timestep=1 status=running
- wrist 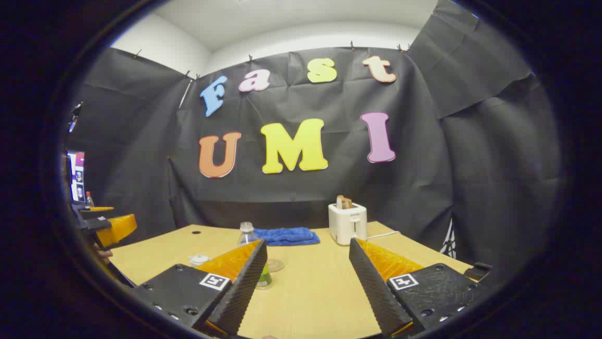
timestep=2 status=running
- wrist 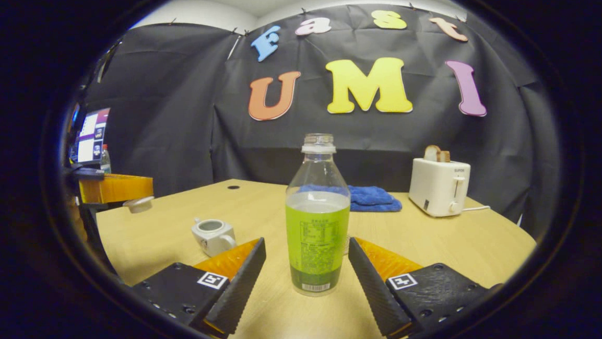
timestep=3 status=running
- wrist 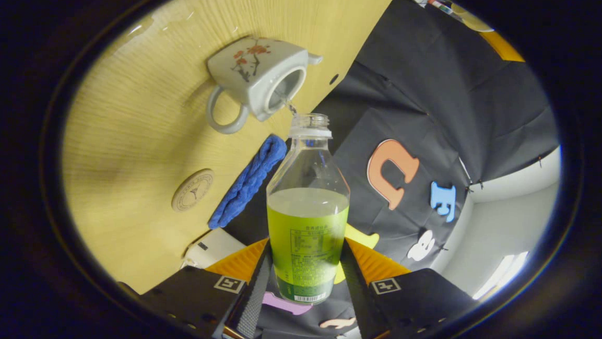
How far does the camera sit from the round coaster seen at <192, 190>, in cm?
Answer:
around 24.7 centimetres
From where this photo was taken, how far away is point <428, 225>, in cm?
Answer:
around 77.6 centimetres
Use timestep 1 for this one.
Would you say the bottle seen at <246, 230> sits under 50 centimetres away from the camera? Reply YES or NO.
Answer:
YES
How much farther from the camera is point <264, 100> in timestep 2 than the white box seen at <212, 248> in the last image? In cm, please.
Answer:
41.7 centimetres
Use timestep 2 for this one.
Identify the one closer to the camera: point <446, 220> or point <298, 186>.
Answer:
point <298, 186>
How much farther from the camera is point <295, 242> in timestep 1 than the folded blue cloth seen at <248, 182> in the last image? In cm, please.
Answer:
17.4 centimetres
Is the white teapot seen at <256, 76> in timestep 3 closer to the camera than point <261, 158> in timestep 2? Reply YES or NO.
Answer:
YES
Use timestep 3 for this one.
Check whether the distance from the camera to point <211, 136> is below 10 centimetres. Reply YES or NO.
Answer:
NO
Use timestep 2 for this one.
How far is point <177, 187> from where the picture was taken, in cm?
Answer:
around 78.9 centimetres
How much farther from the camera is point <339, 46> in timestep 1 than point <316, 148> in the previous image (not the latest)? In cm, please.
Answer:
94.2 centimetres
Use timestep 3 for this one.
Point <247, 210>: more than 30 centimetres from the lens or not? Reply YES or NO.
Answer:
YES
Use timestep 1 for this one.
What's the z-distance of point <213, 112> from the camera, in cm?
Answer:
around 104.8 centimetres
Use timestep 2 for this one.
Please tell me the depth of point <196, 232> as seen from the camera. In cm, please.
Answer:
around 21.2 centimetres
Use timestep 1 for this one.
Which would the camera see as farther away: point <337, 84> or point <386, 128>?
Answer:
point <337, 84>
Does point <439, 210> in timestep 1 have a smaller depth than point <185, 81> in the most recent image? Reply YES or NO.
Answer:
NO
